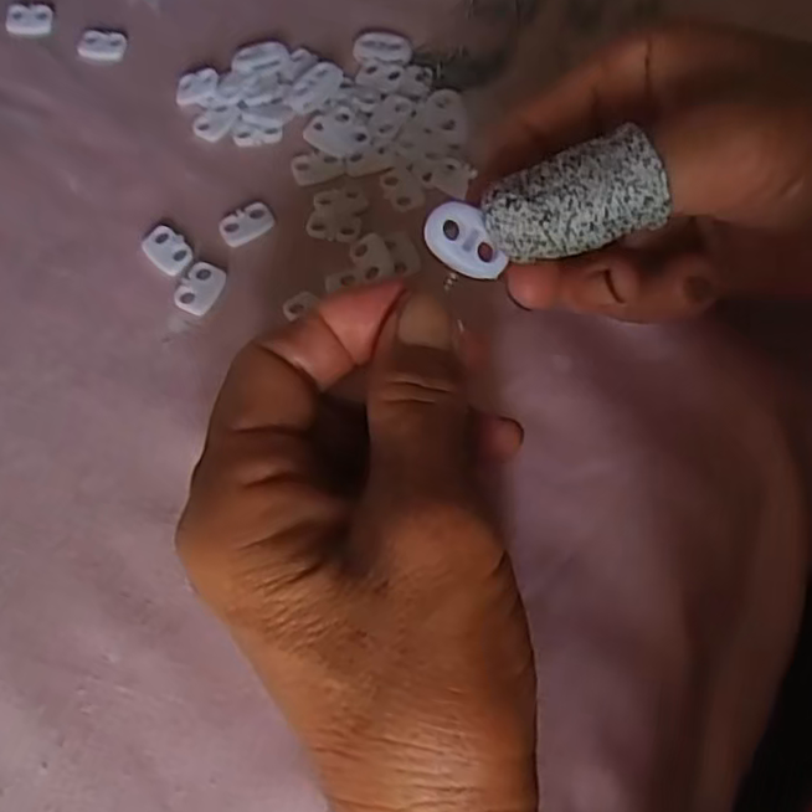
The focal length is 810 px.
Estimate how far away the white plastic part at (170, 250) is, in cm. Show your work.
Opposite edges: (148, 232), (187, 267)
Real size ~ 1.8 cm
Size in pixels = sqrt((187 - 148)**2 + (267 - 232)**2) = 52 px
Distance from the camera = focal length * real size / size in pixels = 810 * 1.8 / 52 = 28.0 cm
